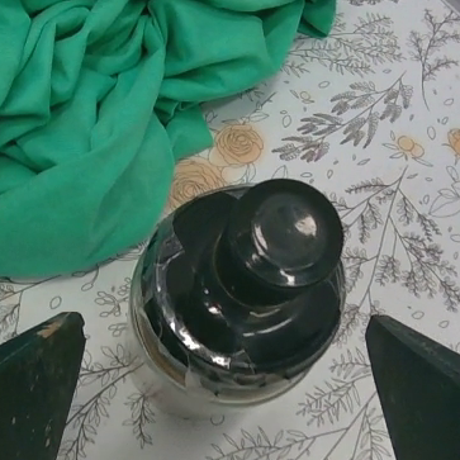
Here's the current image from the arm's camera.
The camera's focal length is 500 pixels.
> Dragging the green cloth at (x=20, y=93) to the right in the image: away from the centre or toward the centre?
toward the centre
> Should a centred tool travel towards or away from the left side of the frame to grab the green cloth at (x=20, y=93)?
towards
